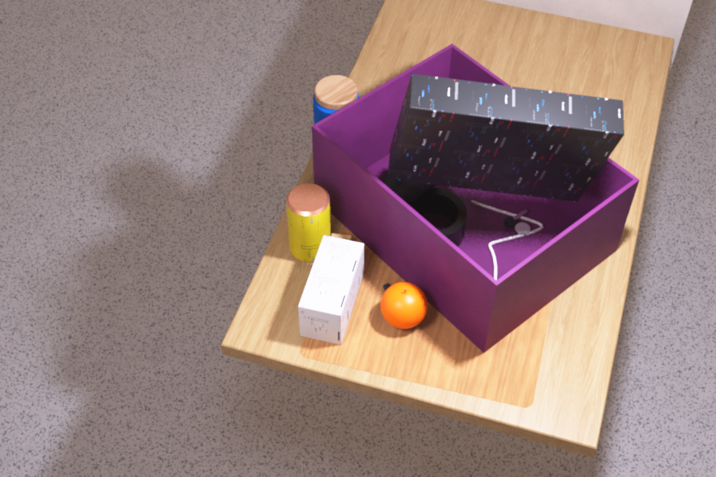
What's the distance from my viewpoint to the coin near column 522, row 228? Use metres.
about 1.7 m

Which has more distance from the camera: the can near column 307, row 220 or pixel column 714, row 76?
pixel column 714, row 76

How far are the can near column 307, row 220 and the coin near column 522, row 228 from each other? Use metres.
about 0.4 m

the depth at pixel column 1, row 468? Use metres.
about 2.1 m

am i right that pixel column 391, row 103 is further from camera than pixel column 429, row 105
yes

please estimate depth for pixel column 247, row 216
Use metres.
about 2.5 m

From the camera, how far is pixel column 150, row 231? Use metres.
about 2.5 m

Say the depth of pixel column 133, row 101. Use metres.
about 2.8 m

